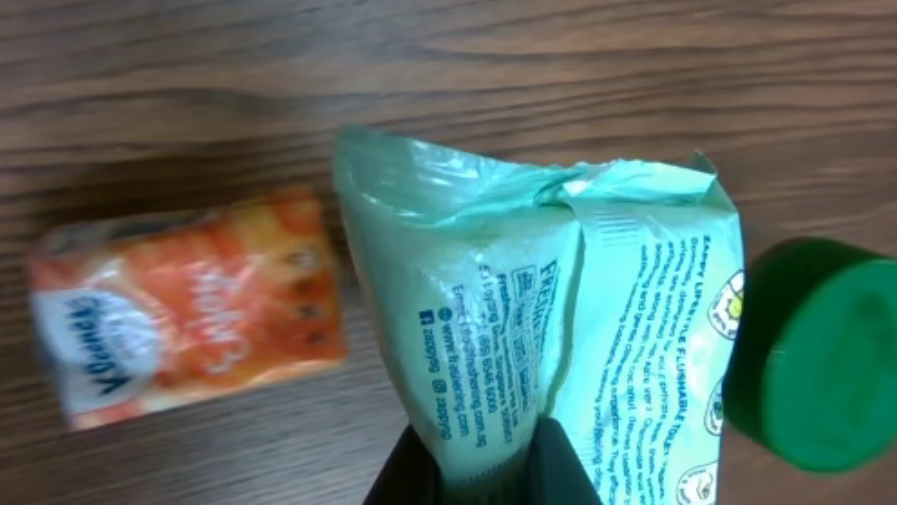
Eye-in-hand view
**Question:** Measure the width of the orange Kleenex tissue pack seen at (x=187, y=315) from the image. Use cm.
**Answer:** 5.1

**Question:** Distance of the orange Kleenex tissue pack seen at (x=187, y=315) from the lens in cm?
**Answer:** 15.3

